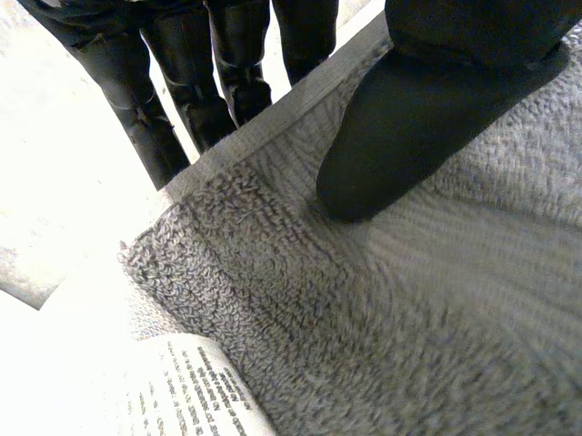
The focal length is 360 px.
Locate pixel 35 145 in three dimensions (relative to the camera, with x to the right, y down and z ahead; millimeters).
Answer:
(-338, -99, 465)

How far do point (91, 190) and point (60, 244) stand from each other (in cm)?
9.4

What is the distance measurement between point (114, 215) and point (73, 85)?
0.600ft

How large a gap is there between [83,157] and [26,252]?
0.526 ft

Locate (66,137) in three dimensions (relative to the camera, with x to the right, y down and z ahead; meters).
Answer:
(-0.301, -0.112, 0.474)

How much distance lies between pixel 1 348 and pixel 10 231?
158 mm

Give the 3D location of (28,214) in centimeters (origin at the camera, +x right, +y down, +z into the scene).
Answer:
(-36.4, -0.9, 48.9)

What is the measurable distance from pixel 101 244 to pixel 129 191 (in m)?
0.093

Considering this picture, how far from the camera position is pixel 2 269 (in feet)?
1.641

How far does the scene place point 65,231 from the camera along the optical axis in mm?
512

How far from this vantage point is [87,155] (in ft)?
1.609

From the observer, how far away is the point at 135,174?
0.520 m

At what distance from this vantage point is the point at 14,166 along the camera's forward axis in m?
0.465

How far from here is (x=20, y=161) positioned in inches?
18.31

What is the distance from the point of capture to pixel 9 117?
1.461 feet

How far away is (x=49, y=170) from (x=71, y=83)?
12.0 centimetres

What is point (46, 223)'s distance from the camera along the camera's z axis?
0.500 metres

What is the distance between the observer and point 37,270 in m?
0.516
